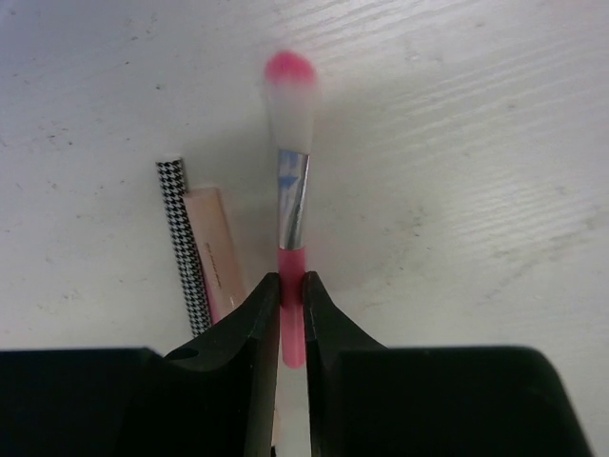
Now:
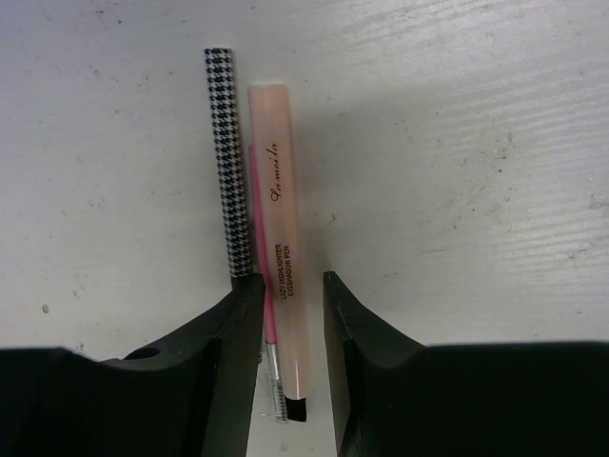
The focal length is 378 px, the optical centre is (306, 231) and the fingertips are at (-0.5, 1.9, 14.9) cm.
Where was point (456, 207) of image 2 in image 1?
[387, 267]
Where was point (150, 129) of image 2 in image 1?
[112, 229]
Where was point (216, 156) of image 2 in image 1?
[174, 248]
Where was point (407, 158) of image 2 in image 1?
[339, 233]
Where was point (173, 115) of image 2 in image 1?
[130, 216]
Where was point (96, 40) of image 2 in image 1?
[51, 159]
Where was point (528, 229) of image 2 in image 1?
[449, 279]
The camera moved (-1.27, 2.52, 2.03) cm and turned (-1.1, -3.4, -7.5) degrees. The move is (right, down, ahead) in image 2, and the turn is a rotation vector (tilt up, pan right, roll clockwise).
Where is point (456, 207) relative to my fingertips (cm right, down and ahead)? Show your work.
Match in image 1: (387, 267)
Lens distortion: small
Without the rotation = (387, 267) rotated by (1.1, 3.4, 7.5) degrees = (406, 272)
Disparity in y = 272 - 207 = 65 px
Pixels from centre = 272 - 231 = 41 px
Depth = (focal length × move down - pixels from centre × move ahead) / disparity = (378 × 2.52 - 41 × 2.03) / 65 = (952.56 - 83.23) / 65 = 869.33 / 65 = 13.4 cm
Right of the camera = (x - centre x) × depth / focal length = (456 - 306) × 13.4 / 378 = 5.3 cm
Down from the camera = (y - centre y) × depth / focal length = (207 - 231) × 13.4 / 378 = -0.9 cm
Offset = (right, down, depth) - fingertips = (5.3, -0.9, 13.4) - (-0.5, 1.9, 14.9) = (5.8, -2.8, -1.5) cm
Would closing now pinch that exact spot? no
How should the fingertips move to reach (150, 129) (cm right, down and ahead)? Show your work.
Match in image 1: (112, 229)
Lens distortion: small
Without the rotation = (112, 229) rotated by (1.1, 3.4, 7.5) degrees = (142, 199)
Disparity in y = 199 - 129 = 70 px
Pixels from centre = 199 - 231 = -32 px
Depth = (focal length × move down - pixels from centre × move ahead) / disparity = (378 × 2.52 - (-32) × 2.03) / 70 = (952.56 - (-64.96)) / 70 = 1017.52 / 70 = 14.5 cm
Right of the camera = (x - centre x) × depth / focal length = (150 - 306) × 14.5 / 378 = -6.0 cm
Down from the camera = (y - centre y) × depth / focal length = (129 - 231) × 14.5 / 378 = -3.9 cm
Offset = (right, down, depth) - fingertips = (-6.0, -3.9, 14.5) - (-0.5, 1.9, 14.9) = (-5.5, -5.8, -0.4) cm
Would closing now pinch that exact spot? no
